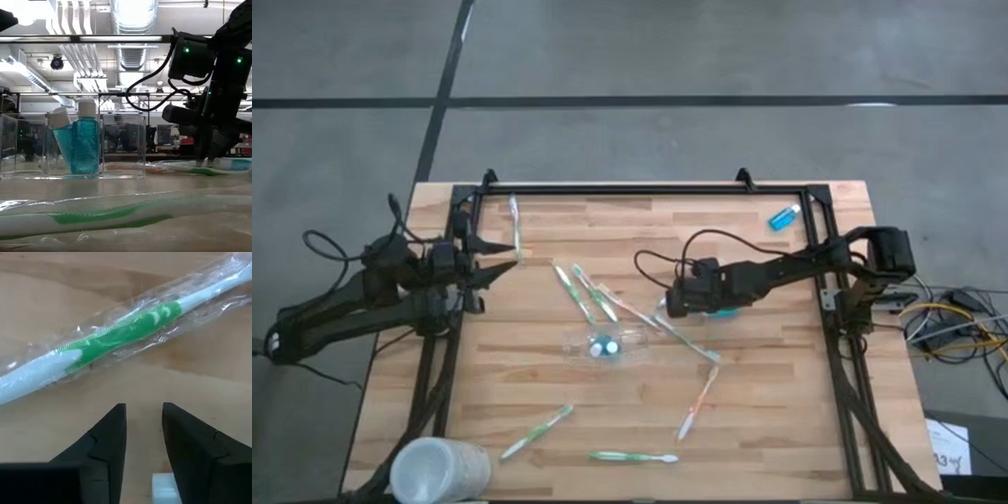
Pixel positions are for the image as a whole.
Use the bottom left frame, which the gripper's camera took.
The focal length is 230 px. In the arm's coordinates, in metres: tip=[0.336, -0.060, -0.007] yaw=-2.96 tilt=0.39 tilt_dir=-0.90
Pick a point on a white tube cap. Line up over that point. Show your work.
White tube cap: at (164, 488)
Where the gripper would land: (149, 414)
Error right in the picture ~ 0.008 m
Error up in the picture ~ -0.036 m
Picture right, in the arm's axes = (cos(yaw), sin(yaw)) = (cos(-2.96), sin(-2.96)) = (-0.984, -0.181)
Picture up, in the arm's axes = (-sin(yaw), cos(yaw)) = (0.181, -0.984)
Move = error right * picture right + error up * picture up = 0.008 * (-0.984, -0.181) + (-0.036) * (0.181, -0.984) = (-0.014, 0.034) m
Target = tip + move = (0.336, -0.060) + (-0.014, 0.034) = (0.322, -0.026) m
Distance to move = sqrt((-0.014)**2 + 0.034**2) = 0.037 m
Already lined up (within 0.02 m)? 0.037 >= 0.02, so no
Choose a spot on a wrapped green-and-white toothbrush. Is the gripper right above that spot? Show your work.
Wrapped green-and-white toothbrush: at (114, 332)
Where the gripper would land: (149, 414)
Error right in the picture ~ -0.015 m
Error up in the picture ~ 0.039 m
Picture right, in the arm's axes = (cos(yaw), sin(yaw)) = (cos(-2.96), sin(-2.96)) = (-0.984, -0.181)
Picture up, in the arm's axes = (-sin(yaw), cos(yaw)) = (0.181, -0.984)
Move = error right * picture right + error up * picture up = -0.015 * (-0.984, -0.181) + 0.039 * (0.181, -0.984) = (0.022, -0.036) m
Target = tip + move = (0.336, -0.060) + (0.022, -0.036) = (0.358, -0.096) m
Distance to move = sqrt(0.022**2 + (-0.036)**2) = 0.042 m
Lined up (within 0.02 m)? 0.042 >= 0.02, so no
